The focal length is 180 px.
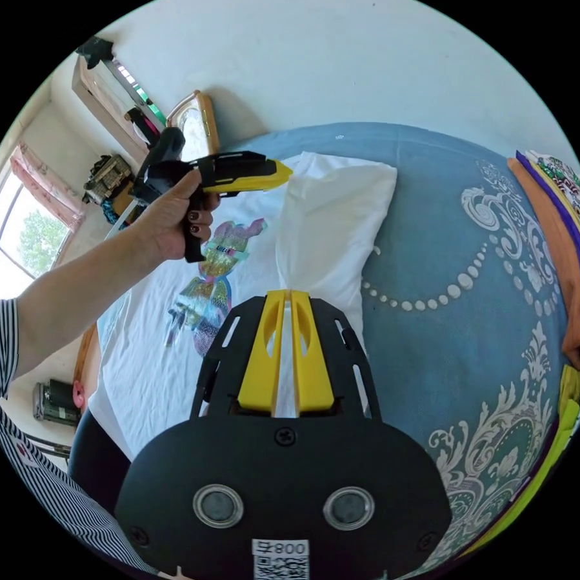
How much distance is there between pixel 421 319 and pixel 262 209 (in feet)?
1.077

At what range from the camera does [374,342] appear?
6.82 inches

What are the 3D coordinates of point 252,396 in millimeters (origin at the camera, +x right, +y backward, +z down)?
(-14, -59, 39)

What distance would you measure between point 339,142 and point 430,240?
0.373 m

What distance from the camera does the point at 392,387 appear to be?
0.478 feet

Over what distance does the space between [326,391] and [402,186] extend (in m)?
0.342

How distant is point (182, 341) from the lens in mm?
266

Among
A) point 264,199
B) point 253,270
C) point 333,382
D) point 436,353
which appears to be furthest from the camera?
point 264,199

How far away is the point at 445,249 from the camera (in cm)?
18.3

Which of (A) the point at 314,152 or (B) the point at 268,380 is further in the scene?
(A) the point at 314,152

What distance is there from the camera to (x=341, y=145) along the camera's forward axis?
0.366 m

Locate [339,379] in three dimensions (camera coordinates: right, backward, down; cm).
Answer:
(2.0, -6.5, 3.5)

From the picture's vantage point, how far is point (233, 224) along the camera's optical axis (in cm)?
35.7

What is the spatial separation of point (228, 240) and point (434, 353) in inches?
14.62

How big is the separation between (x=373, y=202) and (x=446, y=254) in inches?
5.08

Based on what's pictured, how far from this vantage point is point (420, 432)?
0.112 m

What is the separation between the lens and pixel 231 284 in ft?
0.918

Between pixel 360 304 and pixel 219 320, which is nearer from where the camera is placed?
pixel 360 304

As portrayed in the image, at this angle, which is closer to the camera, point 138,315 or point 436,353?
point 436,353

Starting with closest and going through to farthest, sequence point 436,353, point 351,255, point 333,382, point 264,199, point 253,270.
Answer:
point 333,382
point 436,353
point 351,255
point 253,270
point 264,199

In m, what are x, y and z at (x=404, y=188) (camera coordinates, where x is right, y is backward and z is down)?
(0.197, -0.247, -0.176)

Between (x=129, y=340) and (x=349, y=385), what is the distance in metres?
0.517

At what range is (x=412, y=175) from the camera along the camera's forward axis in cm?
25.2
